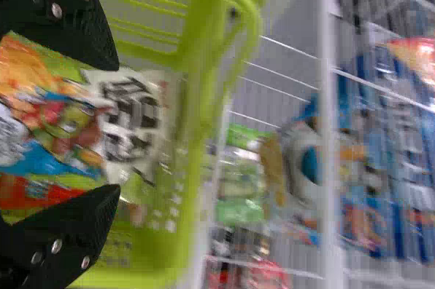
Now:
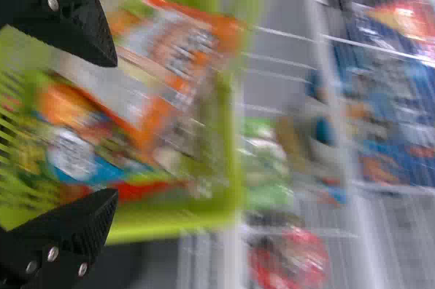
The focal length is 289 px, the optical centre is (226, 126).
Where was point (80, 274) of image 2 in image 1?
on the gripper
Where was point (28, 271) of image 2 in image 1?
on the gripper
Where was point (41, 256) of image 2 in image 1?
on the gripper
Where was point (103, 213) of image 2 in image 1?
on the gripper
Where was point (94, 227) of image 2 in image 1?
on the gripper
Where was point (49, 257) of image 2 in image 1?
on the gripper
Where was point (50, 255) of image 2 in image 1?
on the gripper
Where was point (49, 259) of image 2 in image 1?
on the gripper
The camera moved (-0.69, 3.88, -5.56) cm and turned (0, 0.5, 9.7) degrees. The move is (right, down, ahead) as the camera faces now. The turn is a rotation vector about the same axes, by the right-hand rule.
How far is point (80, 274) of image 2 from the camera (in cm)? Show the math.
Same point in image 1: it moves with the camera, so can't triangulate
Depth by eye ~ 13.8 cm
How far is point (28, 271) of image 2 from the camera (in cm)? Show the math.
Same point in image 1: it moves with the camera, so can't triangulate
Depth by eye ~ 10.8 cm
